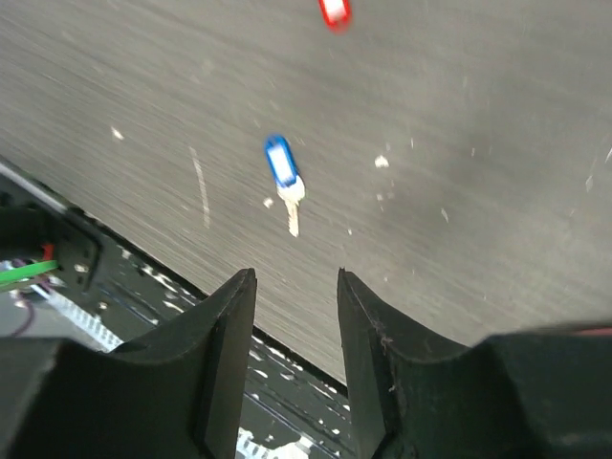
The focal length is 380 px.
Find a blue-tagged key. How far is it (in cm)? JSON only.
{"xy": [290, 185], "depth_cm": 33.1}
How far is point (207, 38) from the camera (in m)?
0.343
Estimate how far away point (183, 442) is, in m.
0.067
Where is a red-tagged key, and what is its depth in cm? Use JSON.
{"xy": [340, 18], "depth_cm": 29.7}
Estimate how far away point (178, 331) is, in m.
0.085
